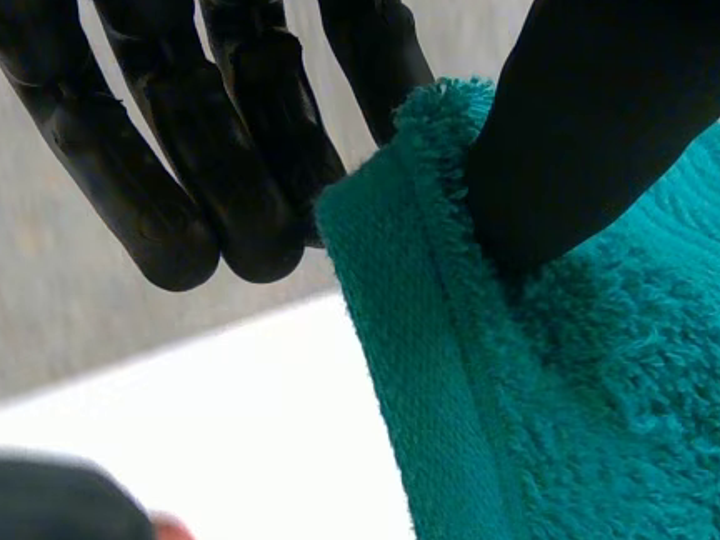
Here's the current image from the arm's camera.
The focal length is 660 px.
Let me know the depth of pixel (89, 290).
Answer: The estimated depth of pixel (89, 290) from the camera is 62.6 cm.
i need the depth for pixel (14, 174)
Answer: Along the camera's viewing axis, pixel (14, 174) is 57.4 cm out.
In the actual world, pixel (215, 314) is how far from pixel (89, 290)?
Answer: From pixel (215, 314) to pixel (89, 290) it is 12.7 cm.
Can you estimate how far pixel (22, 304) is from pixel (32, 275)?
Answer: A string stretched from pixel (32, 275) to pixel (22, 304) would measure 2.9 cm.
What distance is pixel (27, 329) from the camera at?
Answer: The camera is separated from pixel (27, 329) by 61.3 cm.
